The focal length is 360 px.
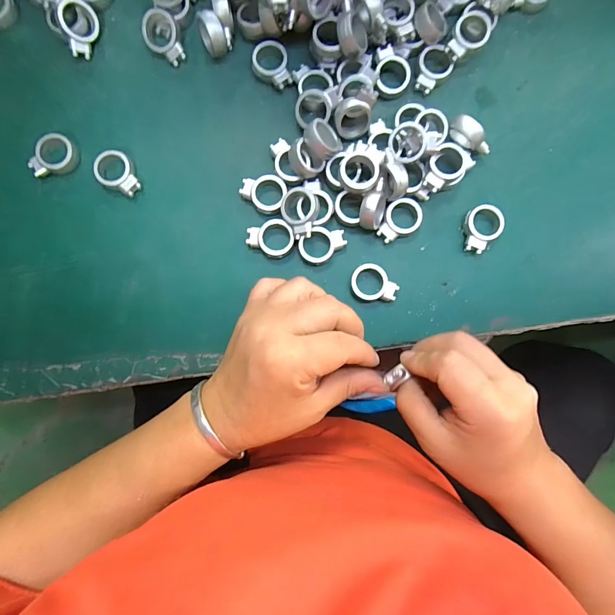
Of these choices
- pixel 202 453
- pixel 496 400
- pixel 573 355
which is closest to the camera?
pixel 496 400

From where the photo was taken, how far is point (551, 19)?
27.8cm

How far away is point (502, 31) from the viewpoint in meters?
0.28

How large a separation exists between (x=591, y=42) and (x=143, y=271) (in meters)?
0.38

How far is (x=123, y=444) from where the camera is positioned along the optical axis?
234 mm

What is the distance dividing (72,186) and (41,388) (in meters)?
0.15

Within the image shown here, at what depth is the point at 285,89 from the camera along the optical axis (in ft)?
0.89

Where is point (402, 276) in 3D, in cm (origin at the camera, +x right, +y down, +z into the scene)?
(7.0, -2.3, 26.6)

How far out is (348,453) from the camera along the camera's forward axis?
31.2cm

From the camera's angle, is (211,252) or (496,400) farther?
(211,252)

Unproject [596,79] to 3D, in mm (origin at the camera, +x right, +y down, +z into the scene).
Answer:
(219, -173, 275)

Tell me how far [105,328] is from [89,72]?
19.1 centimetres

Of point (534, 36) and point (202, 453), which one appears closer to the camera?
point (202, 453)

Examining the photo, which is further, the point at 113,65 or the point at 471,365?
the point at 113,65

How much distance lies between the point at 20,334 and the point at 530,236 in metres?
0.38

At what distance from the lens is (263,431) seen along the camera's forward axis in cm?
21.3

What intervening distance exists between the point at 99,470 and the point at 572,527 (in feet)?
0.95

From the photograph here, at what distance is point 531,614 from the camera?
16.7 centimetres

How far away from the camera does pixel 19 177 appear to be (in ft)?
0.86

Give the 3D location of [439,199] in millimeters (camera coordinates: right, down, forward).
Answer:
(98, -80, 269)

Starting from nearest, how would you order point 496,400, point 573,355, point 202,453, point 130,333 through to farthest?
point 496,400, point 202,453, point 130,333, point 573,355

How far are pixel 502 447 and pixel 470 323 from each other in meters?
0.09

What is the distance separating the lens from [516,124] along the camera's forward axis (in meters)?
0.27
